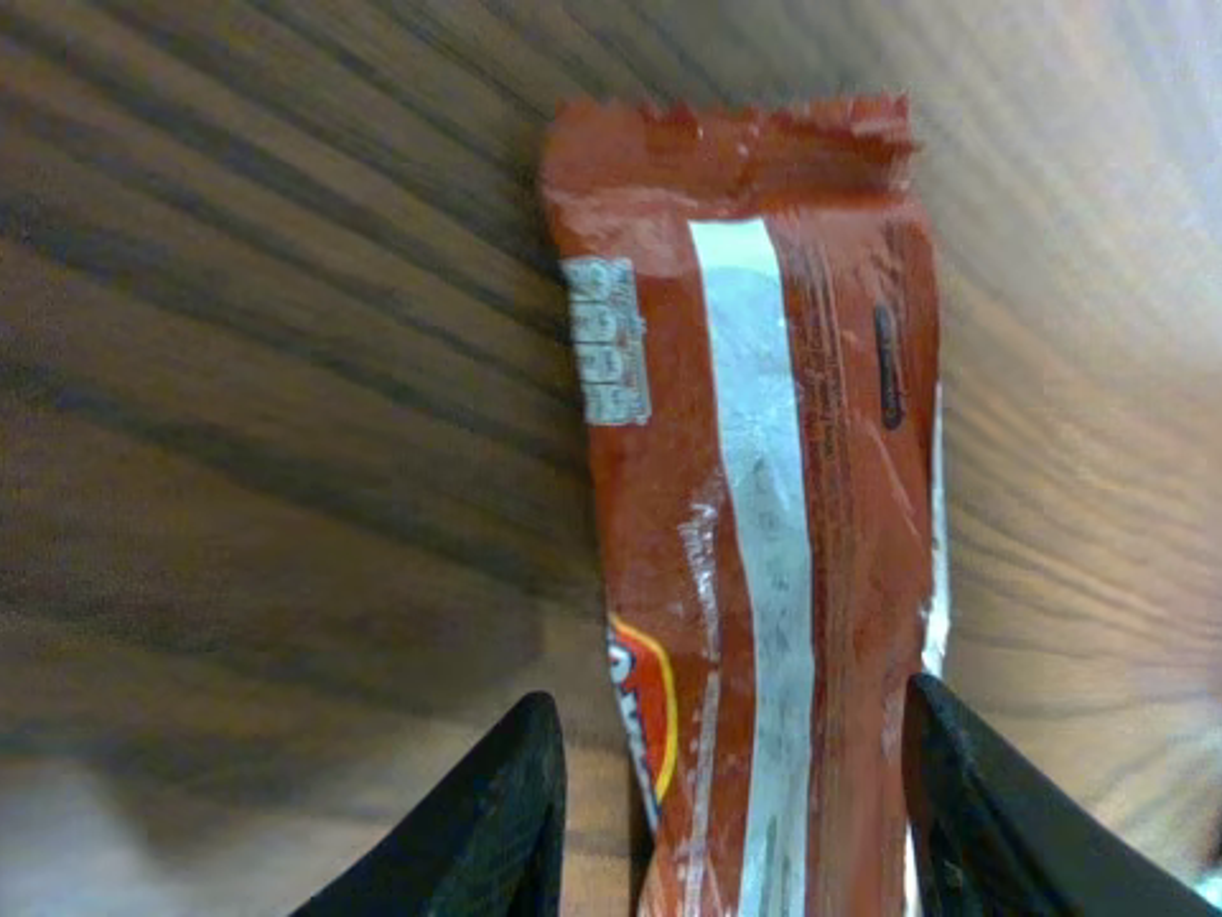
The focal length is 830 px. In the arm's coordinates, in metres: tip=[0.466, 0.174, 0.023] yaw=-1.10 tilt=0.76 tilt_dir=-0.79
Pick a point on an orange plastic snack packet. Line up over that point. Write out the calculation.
Orange plastic snack packet: pixel (737, 220)
Going straight down, the gripper lands at: (614, 697)
Gap right in the image ≈ 0.018 m
Gap up in the image ≈ 0.060 m
Image right, in the arm's axes = (cos(yaw), sin(yaw)) = (cos(-1.10), sin(-1.10)) = (0.454, -0.891)
Image up, in the arm's axes = (-sin(yaw), cos(yaw)) = (0.891, 0.454)
Move = gap right × image right + gap up × image up = 0.018 × (0.454, -0.891) + 0.060 × (0.891, 0.454) = (0.062, 0.011) m
New position = tip + move = (0.466, 0.174) + (0.062, 0.011) = (0.528, 0.185) m
Distance to move = √(0.062² + 0.011²) = 0.063 m
Already lined up (within 0.02 m)? 0.063 ≥ 0.02, so no
